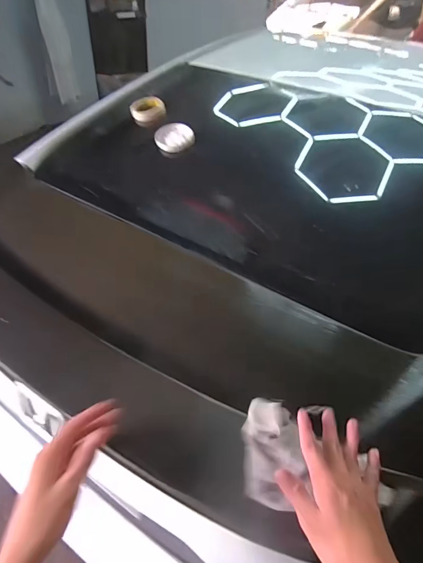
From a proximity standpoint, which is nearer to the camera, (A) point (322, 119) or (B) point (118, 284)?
(B) point (118, 284)

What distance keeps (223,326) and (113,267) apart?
0.271m

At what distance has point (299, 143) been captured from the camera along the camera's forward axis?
2003mm

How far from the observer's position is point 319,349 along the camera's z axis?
73.5cm

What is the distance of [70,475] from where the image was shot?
35.2cm

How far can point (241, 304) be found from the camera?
78.4 cm

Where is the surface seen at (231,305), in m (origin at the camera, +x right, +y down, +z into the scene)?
(0.044, 0.054, 0.788)

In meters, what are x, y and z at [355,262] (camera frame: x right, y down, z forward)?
(0.293, -0.039, 0.718)

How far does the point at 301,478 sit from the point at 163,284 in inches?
18.20

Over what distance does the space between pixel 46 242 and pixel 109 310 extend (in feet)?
1.019

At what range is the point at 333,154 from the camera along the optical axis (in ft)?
6.323

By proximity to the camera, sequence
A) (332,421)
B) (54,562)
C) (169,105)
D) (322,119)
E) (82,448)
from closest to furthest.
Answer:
(82,448)
(332,421)
(54,562)
(169,105)
(322,119)

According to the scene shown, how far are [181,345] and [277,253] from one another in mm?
287

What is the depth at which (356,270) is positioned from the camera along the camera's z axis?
0.710 meters

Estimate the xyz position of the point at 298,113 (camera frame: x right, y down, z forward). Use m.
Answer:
(0.532, -1.028, 2.151)

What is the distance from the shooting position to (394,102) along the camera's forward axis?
6.421ft

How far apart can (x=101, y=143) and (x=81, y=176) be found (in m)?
0.141

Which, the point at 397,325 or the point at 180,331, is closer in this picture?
the point at 397,325

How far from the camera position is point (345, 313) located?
2.214 ft

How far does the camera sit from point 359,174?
6.092 feet

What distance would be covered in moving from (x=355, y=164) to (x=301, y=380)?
1.507 metres

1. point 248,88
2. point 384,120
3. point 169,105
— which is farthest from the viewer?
point 248,88

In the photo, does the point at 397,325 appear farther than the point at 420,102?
No
